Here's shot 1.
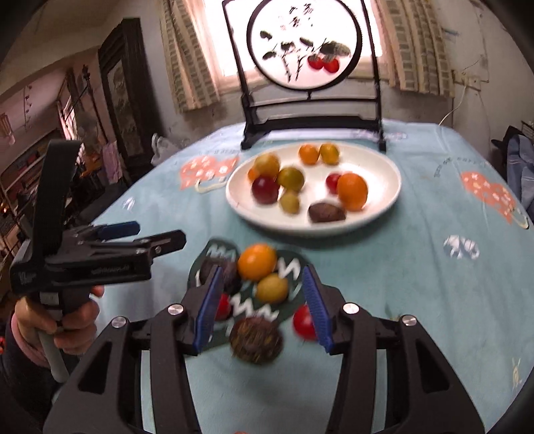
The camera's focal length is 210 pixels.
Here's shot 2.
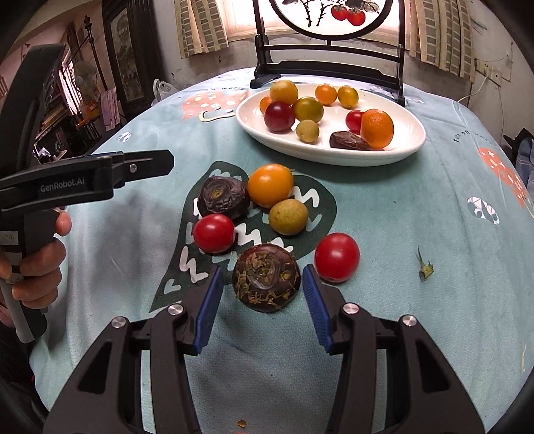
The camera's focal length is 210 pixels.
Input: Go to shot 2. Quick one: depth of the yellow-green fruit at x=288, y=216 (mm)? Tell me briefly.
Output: Roughly 139 millimetres from the viewpoint.
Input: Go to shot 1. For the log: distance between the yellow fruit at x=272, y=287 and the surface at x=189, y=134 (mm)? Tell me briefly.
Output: About 1538 millimetres, straight-line.
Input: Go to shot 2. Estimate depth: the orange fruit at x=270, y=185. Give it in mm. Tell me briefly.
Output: That's 153 millimetres.
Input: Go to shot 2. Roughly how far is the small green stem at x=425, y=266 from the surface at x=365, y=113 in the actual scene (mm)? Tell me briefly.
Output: approx 167 millimetres
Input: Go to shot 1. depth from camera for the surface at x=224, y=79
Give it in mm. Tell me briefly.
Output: Roughly 1092 millimetres.
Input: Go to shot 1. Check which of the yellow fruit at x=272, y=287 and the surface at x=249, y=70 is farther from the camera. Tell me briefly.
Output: The surface at x=249, y=70, I'd say.
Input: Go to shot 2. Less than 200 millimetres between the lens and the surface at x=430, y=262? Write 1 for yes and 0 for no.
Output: 1
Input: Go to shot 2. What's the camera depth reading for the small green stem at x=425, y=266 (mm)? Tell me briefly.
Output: About 112 millimetres from the camera.
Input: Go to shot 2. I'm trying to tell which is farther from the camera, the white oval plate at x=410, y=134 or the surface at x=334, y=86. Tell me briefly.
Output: The surface at x=334, y=86 is more distant.
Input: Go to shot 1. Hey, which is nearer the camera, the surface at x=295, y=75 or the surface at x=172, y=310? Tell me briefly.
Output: Going with the surface at x=172, y=310.
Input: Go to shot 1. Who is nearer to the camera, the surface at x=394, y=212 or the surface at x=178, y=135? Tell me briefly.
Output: The surface at x=394, y=212 is closest.
